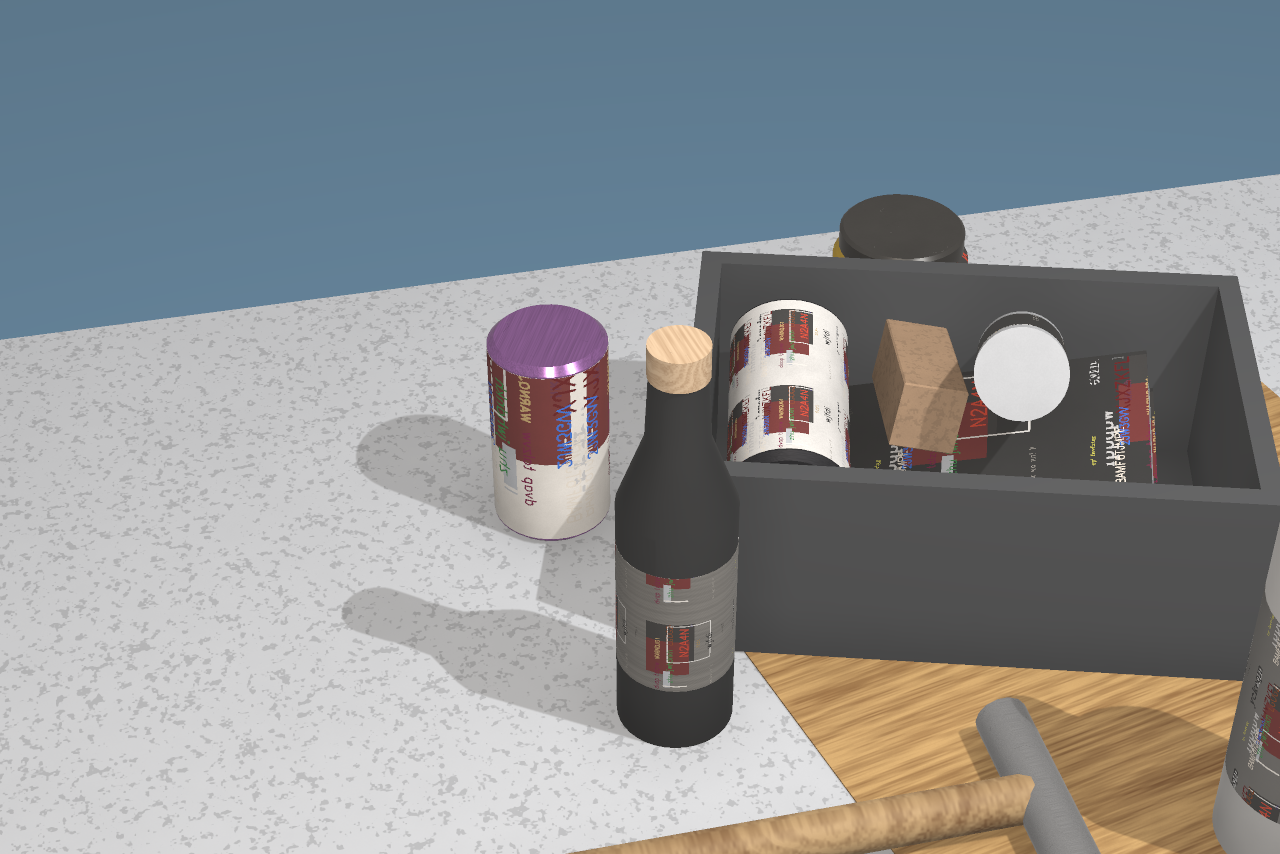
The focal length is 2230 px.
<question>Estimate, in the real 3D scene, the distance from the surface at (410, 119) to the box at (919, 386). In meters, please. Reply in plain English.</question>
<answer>I get 2.20 m.</answer>
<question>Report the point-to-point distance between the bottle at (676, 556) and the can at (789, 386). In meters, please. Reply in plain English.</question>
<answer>I get 0.17 m.</answer>
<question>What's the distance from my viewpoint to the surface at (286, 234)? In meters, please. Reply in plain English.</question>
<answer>Approximately 3.02 m.</answer>
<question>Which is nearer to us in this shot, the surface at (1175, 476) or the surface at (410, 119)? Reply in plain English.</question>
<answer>That's the surface at (1175, 476).</answer>
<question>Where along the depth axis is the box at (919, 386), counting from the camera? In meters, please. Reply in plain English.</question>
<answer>Somewhere near 1.15 m.</answer>
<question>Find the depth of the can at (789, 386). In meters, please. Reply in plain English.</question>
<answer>Depth: 1.19 m.</answer>
